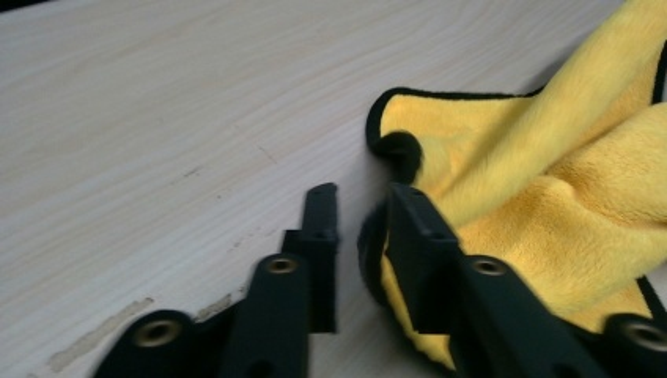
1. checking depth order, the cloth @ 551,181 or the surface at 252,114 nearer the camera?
cloth @ 551,181
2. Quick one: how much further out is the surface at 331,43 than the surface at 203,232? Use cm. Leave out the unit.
12
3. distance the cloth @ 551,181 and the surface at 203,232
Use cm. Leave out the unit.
20
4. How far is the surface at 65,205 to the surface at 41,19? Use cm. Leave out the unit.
22
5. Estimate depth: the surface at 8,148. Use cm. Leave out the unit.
21
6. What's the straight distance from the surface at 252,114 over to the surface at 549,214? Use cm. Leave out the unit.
20
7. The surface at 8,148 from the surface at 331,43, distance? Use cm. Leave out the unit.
24
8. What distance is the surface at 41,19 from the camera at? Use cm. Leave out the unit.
30
